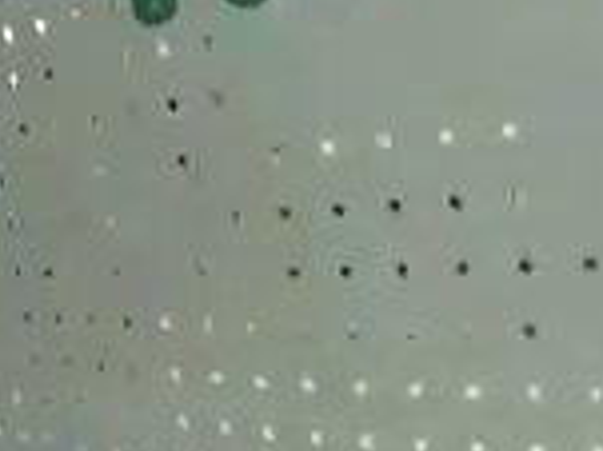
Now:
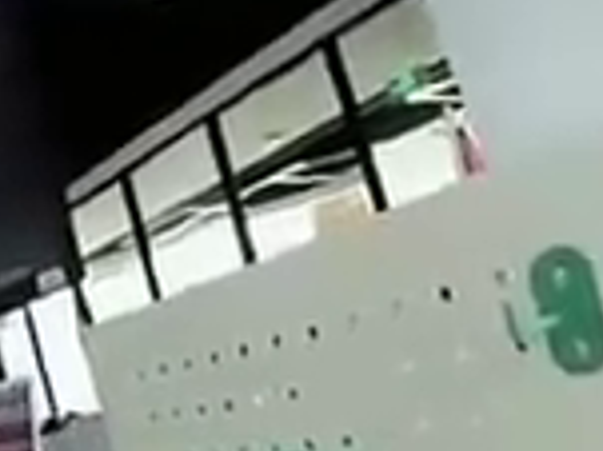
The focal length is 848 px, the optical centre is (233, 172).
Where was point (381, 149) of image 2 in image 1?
out of view
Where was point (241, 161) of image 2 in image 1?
out of view
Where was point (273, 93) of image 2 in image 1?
out of view
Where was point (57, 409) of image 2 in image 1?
out of view
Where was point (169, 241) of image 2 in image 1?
out of view
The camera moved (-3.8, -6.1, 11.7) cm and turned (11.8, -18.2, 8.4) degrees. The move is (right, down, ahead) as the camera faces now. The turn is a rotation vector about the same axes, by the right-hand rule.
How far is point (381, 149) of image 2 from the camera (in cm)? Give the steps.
Match in image 1: out of view, so can't triangulate
Depth by eye ≈ 410.6 cm
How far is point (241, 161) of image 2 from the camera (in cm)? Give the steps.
Match in image 1: out of view, so can't triangulate
Depth by eye ≈ 482.8 cm
